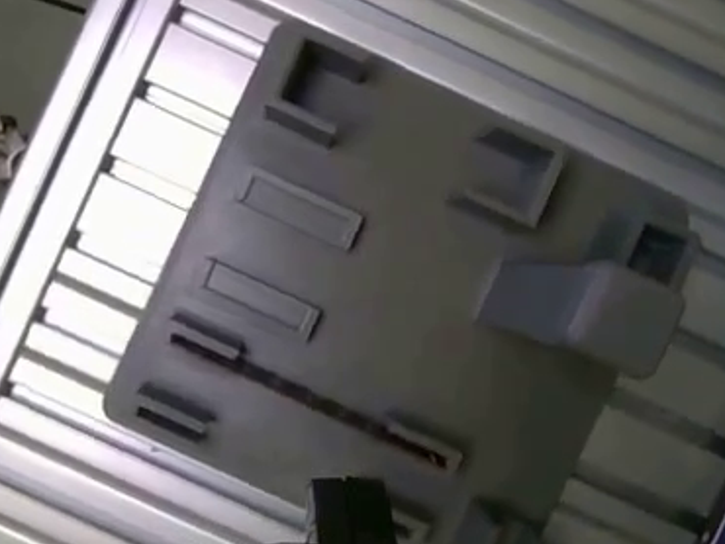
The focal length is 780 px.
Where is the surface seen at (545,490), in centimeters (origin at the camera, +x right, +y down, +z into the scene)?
(8.6, 10.4, 37.9)

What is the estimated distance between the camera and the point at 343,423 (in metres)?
0.365

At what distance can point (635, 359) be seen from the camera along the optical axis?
0.237 meters

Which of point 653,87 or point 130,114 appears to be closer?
point 130,114

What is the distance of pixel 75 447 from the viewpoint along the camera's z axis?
361 millimetres

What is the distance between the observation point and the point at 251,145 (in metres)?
0.358

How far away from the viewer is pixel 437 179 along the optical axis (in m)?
0.369

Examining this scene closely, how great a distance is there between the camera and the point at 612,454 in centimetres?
38.8

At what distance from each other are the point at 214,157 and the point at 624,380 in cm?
22.4

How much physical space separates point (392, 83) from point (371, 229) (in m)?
0.070

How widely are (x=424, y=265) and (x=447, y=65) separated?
96mm

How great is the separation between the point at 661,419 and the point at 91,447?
10.87 inches

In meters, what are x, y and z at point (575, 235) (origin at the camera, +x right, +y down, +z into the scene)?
(0.099, -0.017, 0.378)

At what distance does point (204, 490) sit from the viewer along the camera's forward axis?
14.46 inches

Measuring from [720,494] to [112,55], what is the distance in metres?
0.362

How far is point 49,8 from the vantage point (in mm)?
1120

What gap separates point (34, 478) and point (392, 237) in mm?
208

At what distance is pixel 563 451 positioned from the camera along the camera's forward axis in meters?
0.380

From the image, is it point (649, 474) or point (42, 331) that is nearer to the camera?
point (42, 331)

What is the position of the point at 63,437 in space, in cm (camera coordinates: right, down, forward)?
(-14.4, 8.0, 36.0)
